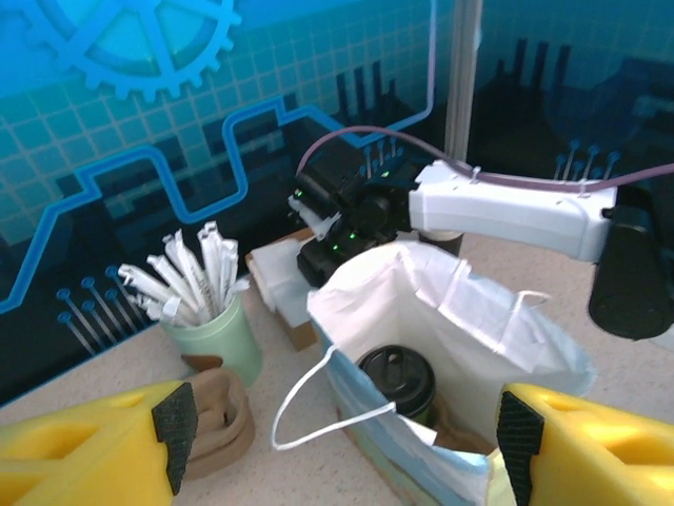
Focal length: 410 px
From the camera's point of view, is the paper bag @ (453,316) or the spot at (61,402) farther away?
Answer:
The spot at (61,402) is further.
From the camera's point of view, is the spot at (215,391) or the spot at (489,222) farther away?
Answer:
The spot at (215,391) is further.
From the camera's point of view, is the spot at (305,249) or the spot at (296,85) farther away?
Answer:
The spot at (296,85) is further.
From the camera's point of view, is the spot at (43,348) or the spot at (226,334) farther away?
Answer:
The spot at (43,348) is further.
